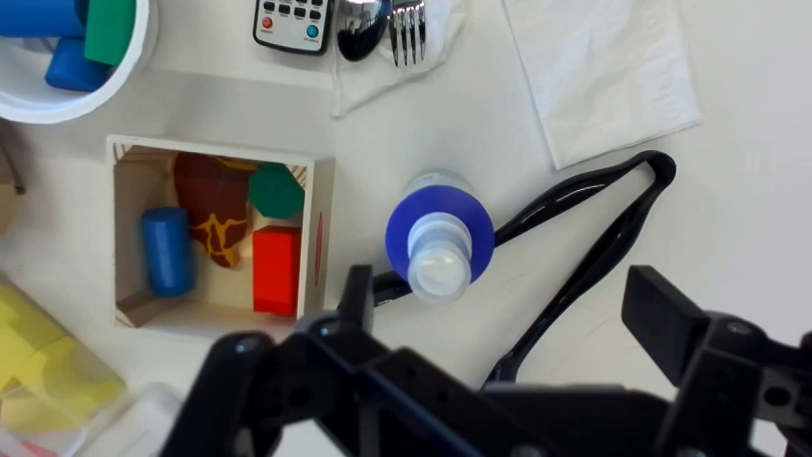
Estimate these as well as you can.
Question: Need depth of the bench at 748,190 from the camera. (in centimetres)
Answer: 34.2 cm

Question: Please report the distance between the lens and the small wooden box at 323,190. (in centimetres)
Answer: 32.7 cm

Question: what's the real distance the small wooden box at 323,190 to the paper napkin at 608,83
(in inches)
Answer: 8.5 in

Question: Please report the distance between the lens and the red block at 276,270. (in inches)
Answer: 13.2 in

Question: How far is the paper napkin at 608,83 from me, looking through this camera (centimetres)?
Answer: 33.0 cm

